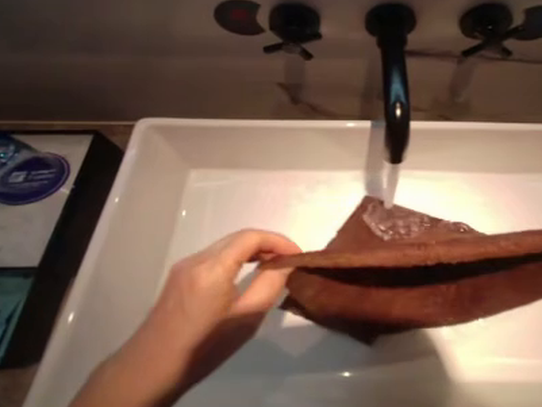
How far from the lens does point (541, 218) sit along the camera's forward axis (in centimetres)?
57.0

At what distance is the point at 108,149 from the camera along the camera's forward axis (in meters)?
0.657

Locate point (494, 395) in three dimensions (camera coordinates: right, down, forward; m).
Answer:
(0.221, 0.245, 0.441)

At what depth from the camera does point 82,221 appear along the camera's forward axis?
2.102 feet

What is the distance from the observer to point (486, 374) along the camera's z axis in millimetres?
501

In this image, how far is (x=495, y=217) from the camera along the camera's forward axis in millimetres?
601

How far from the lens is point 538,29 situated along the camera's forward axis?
384 mm

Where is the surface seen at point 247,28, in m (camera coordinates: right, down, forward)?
(-0.027, -0.253, 0.442)

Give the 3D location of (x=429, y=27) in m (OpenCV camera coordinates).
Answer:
(0.175, -0.257, 0.417)

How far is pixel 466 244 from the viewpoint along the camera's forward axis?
11.39 inches

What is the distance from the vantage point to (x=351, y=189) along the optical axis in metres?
0.614

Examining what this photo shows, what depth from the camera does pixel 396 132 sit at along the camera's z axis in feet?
1.215
